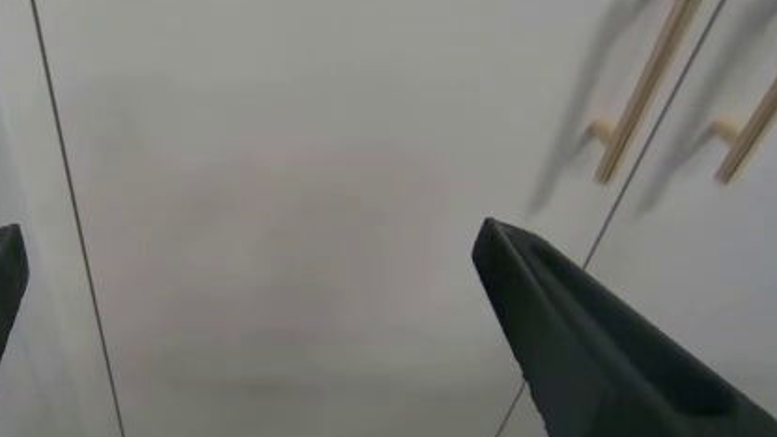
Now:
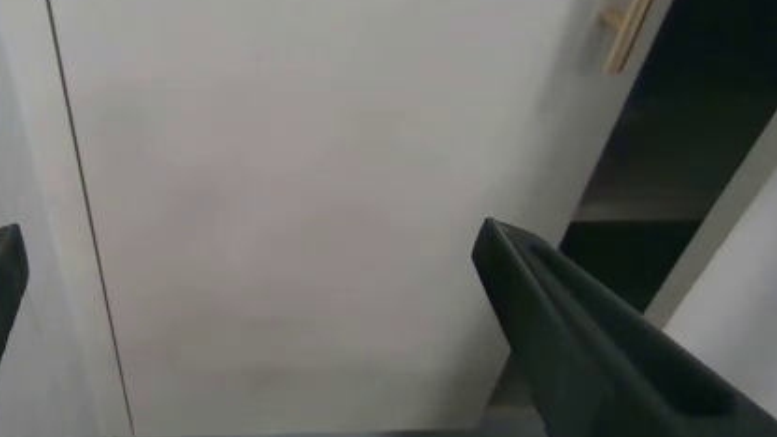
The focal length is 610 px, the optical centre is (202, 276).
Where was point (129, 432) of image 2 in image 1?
out of view
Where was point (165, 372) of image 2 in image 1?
[164, 432]
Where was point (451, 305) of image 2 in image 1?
[444, 374]
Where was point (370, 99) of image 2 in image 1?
[367, 196]
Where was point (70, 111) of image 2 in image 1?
[74, 203]
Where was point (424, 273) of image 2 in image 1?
[419, 347]
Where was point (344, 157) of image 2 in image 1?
[341, 246]
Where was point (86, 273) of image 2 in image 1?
[89, 345]
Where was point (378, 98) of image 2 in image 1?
[374, 194]
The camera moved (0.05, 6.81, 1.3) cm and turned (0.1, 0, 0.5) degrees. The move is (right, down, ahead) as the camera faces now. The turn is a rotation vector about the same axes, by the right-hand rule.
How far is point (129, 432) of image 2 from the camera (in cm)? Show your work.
Match in image 1: out of view, so can't triangulate
Depth by eye ≈ 70.9 cm
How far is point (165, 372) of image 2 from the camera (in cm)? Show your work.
Match in image 1: (164, 432)
Lens distortion: small
With the camera's turn undone = (164, 432) rotated by (-0.1, 0, -0.5) degrees = (165, 433)
Disparity in y = 433 - 372 = 61 px
Pixels from centre = 433 - 276 = 157 px
Depth = (focal length × move down - pixels from centre × move ahead) / disparity = (610 × 6.81 - 157 × 1.3) / 61 = (4154.1 - 204.1) / 61 = 3950 / 61 = 64.8 cm
